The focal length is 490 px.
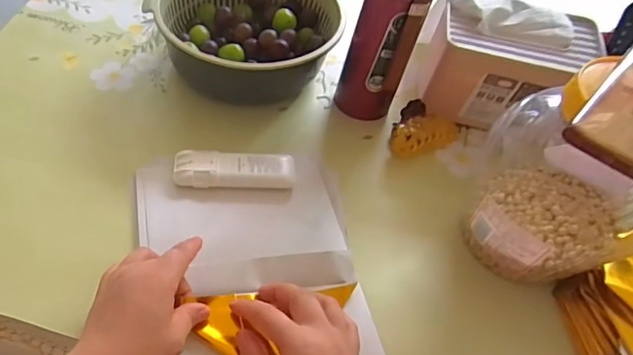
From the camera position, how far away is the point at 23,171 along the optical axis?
1.510 ft

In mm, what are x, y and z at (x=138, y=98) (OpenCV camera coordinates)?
(-219, -97, 569)

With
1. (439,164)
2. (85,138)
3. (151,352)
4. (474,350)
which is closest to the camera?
(151,352)

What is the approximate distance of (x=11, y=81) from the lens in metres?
0.54

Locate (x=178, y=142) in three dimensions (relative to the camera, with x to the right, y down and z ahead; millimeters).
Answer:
(-159, -39, 537)

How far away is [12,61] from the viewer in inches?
22.29

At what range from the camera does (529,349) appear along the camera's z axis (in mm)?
465

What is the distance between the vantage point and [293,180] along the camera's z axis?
0.52 m

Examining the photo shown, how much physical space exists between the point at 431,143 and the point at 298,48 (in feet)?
0.69

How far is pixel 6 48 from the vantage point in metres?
0.58

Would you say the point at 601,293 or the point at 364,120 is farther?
the point at 364,120

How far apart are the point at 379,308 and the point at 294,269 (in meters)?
0.09

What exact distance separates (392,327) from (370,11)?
317 mm

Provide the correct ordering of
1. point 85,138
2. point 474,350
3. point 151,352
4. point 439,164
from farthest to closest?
point 439,164
point 85,138
point 474,350
point 151,352

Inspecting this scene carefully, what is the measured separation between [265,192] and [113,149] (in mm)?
177

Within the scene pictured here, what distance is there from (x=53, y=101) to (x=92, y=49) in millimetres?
117

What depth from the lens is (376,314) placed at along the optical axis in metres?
0.46

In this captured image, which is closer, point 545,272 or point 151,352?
point 151,352

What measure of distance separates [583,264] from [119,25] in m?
0.60

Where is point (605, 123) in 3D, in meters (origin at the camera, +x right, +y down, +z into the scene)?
(0.181, -0.034, 0.358)

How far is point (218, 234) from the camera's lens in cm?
46.3

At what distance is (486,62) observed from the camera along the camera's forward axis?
0.57 meters
